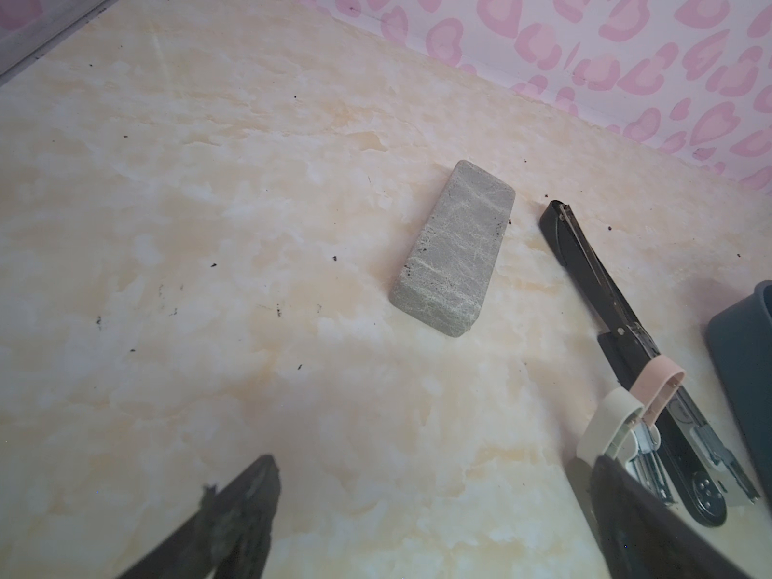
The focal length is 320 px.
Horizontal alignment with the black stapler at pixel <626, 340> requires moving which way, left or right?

right

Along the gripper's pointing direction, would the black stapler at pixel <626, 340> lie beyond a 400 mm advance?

no

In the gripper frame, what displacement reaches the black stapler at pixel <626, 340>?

right 177 mm, down 81 mm and forward 175 mm

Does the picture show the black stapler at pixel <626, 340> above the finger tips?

yes

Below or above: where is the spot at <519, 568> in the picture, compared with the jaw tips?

below

